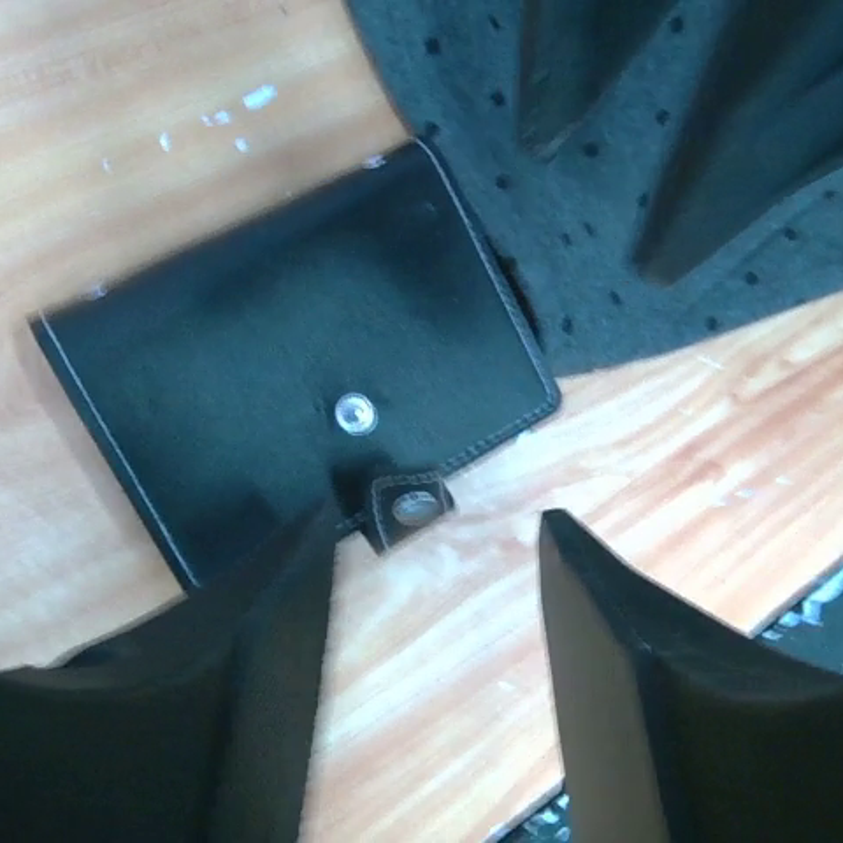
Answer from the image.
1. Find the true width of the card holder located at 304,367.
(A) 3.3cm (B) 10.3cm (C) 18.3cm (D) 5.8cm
(B) 10.3cm
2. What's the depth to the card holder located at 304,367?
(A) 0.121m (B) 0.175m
(B) 0.175m
